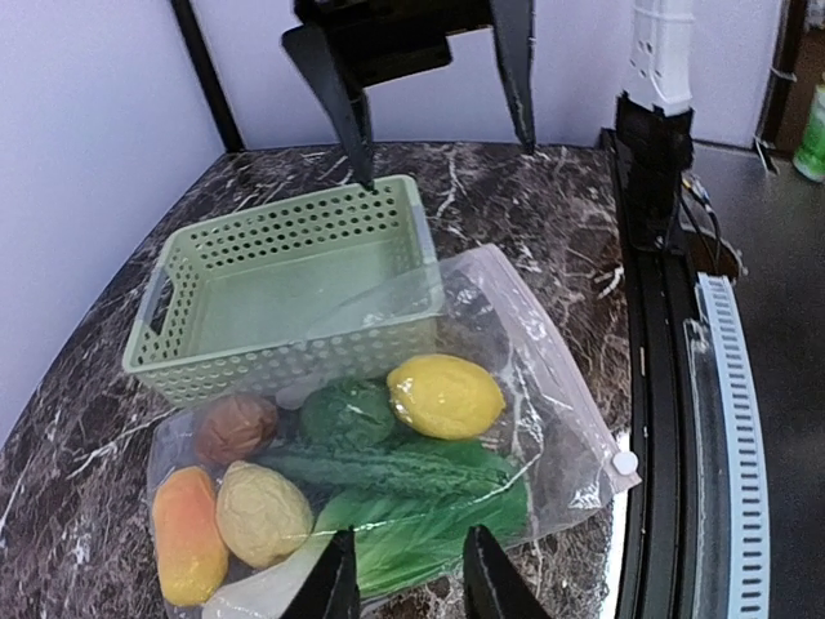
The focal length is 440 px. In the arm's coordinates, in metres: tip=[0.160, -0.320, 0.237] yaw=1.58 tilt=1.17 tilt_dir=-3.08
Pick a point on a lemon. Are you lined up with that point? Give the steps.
Lemon: pixel (447, 399)
Going straight down, the gripper lands at: (458, 608)
Error right in the picture ~ 0.004 m
Error up in the picture ~ 0.138 m
Picture right, in the arm's axes = (cos(yaw), sin(yaw)) = (cos(1.58), sin(1.58)) = (-0.009, 1.000)
Picture up, in the arm's axes = (-sin(yaw), cos(yaw)) = (-1.000, -0.009)
Move = error right * picture right + error up * picture up = 0.004 * (-0.009, 1.000) + 0.138 * (-1.000, -0.009) = (-0.138, 0.003) m
New position = tip + move = (0.160, -0.320) + (-0.138, 0.003) = (0.022, -0.317) m
Length of the move = sqrt((-0.138)**2 + 0.003**2) = 0.138 m
Lined up (within 0.02 m)? 0.138 >= 0.02, so no
